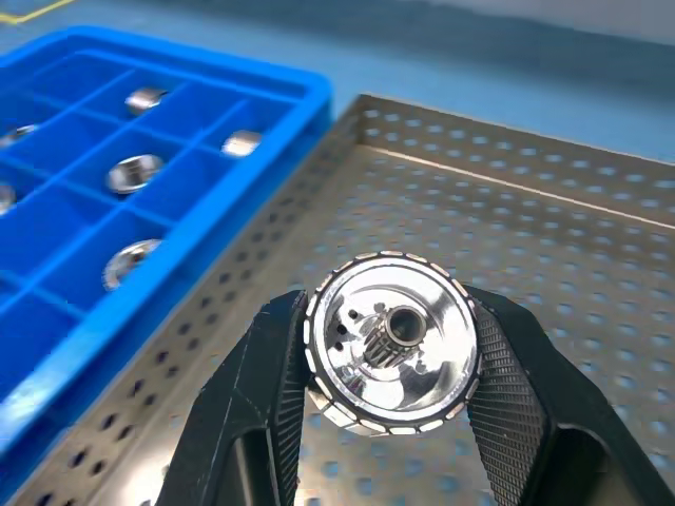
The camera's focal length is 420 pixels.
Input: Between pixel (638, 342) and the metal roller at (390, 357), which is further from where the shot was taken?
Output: pixel (638, 342)
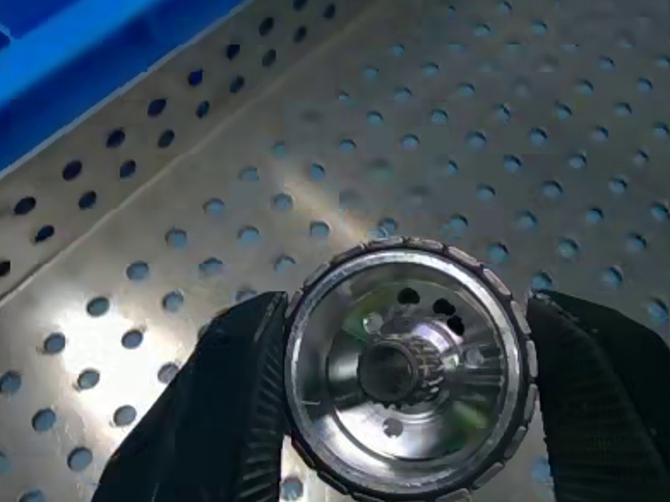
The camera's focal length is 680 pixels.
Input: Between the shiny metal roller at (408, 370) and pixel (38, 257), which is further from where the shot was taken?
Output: pixel (38, 257)
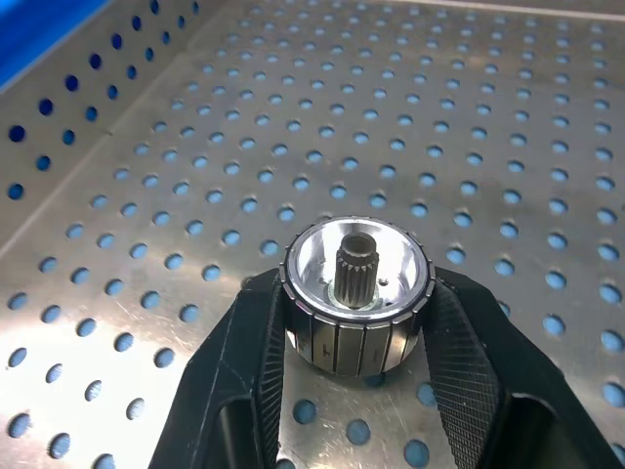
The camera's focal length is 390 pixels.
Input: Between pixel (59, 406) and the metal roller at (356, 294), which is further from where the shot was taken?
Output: pixel (59, 406)
